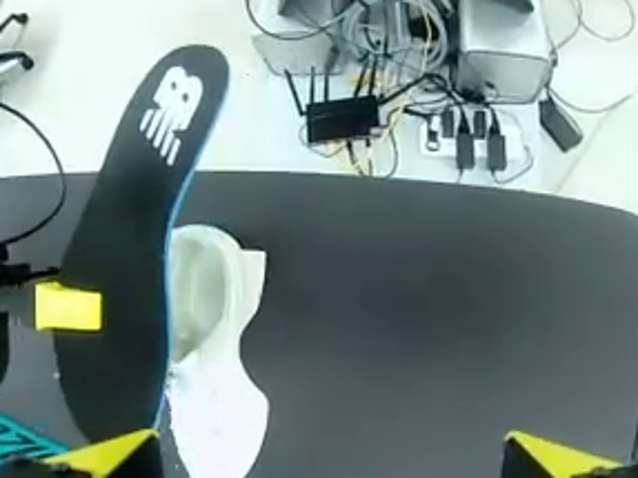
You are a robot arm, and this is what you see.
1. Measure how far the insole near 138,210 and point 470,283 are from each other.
36.3 cm
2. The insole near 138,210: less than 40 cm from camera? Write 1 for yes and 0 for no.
1
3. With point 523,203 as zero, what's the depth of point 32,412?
7.9 cm
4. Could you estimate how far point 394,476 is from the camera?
46.2 cm
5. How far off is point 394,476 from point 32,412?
53.3 cm
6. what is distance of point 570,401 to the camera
43.9 cm
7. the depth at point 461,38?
103.2 cm
